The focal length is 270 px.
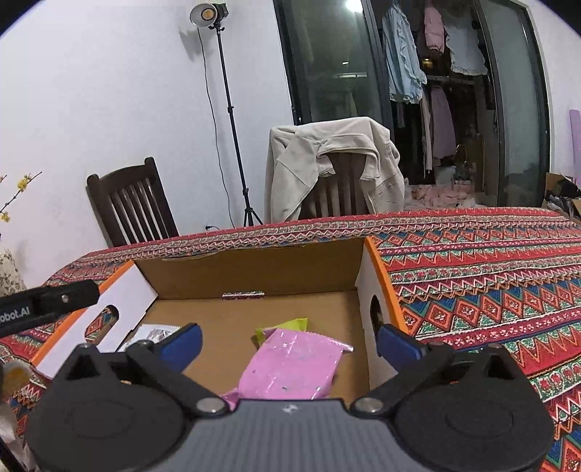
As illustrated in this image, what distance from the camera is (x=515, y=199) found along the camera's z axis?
1782 millimetres

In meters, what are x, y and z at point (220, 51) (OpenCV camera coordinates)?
(-0.452, -1.341, 1.278)

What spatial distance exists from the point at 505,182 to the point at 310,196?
193.7 centimetres

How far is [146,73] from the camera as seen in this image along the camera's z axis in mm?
911

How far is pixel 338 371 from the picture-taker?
222mm

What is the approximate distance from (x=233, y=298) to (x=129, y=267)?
6.26 inches

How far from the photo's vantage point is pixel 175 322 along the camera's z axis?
317 millimetres

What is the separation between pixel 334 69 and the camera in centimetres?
154.5

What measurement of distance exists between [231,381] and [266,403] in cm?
19.3

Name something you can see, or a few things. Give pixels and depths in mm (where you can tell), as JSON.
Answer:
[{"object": "pink snack packet", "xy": [294, 367], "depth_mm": 173}, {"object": "small striped snack bar", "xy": [242, 295], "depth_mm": 346}, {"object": "yellow-green packet", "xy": [287, 323]}]

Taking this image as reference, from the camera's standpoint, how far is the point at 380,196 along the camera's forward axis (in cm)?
103.3

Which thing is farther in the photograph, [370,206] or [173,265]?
[370,206]

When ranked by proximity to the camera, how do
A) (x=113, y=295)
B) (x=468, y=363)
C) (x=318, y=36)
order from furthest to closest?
(x=318, y=36) > (x=113, y=295) > (x=468, y=363)

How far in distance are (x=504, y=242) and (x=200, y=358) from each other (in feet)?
1.66

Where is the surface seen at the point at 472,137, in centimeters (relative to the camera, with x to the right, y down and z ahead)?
(246.3, -170.5, 276.4)

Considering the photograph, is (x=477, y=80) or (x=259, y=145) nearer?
(x=259, y=145)

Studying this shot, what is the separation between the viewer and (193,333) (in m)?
0.12

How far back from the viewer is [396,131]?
102.29 inches
